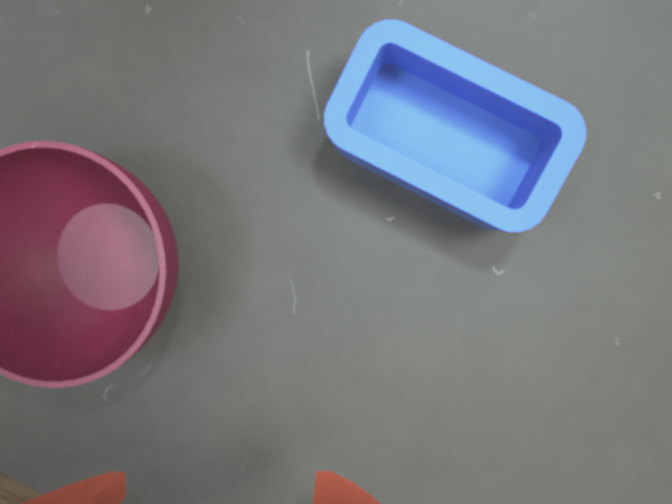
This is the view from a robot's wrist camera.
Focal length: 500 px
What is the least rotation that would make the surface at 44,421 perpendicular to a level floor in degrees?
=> 90
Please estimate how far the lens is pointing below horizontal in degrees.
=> 84
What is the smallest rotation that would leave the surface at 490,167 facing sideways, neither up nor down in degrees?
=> 90
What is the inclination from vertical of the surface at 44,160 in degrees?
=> 14
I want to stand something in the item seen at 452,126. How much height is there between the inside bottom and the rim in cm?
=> 2.4
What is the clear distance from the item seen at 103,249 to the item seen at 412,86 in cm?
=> 6.5
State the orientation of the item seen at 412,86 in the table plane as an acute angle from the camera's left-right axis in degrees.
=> 27
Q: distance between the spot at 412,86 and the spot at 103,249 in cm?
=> 14.4
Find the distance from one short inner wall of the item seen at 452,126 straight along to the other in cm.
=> 6.8
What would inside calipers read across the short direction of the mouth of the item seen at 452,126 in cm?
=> 3.2
